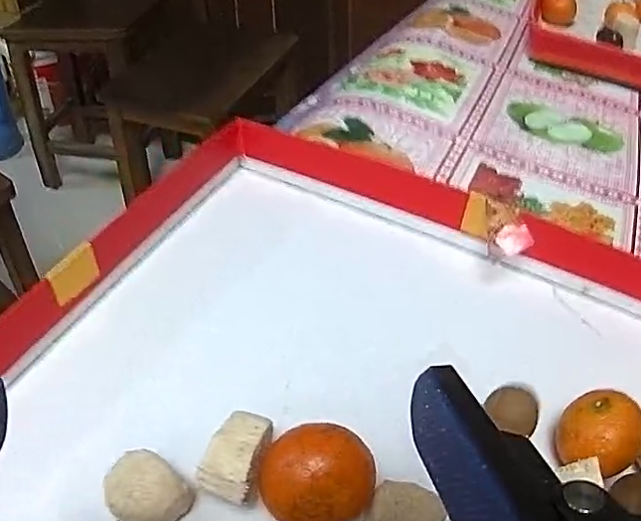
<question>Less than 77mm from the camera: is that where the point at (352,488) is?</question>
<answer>nope</answer>
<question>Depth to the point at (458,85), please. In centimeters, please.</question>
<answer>~42.4cm</answer>
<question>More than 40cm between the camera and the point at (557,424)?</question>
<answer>nope</answer>
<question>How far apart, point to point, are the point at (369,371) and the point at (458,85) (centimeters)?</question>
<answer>~26.4cm</answer>
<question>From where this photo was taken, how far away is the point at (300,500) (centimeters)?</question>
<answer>~16.3cm</answer>
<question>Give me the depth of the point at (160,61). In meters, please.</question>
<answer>~1.145m</answer>
